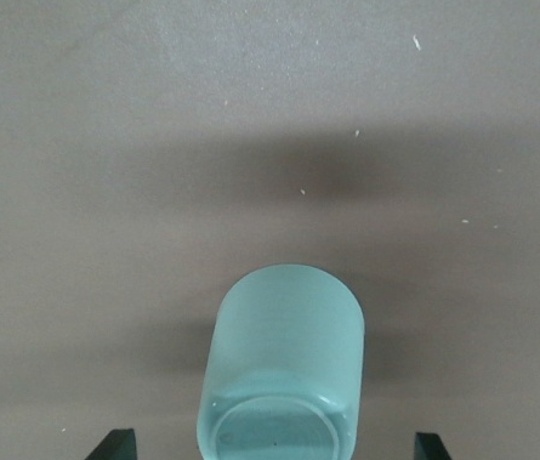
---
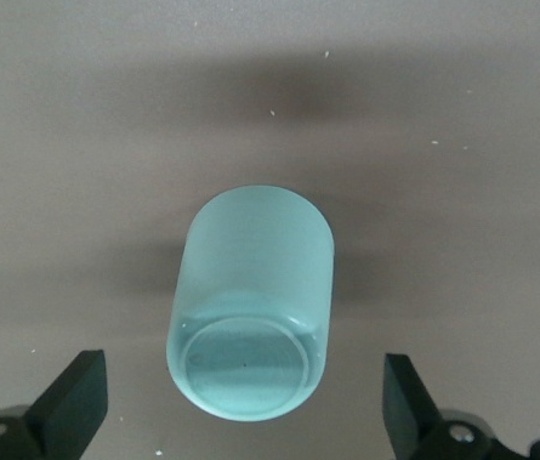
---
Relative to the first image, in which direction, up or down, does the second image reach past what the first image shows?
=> down
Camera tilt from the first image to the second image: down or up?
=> down
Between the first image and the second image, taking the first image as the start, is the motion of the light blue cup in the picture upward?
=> yes
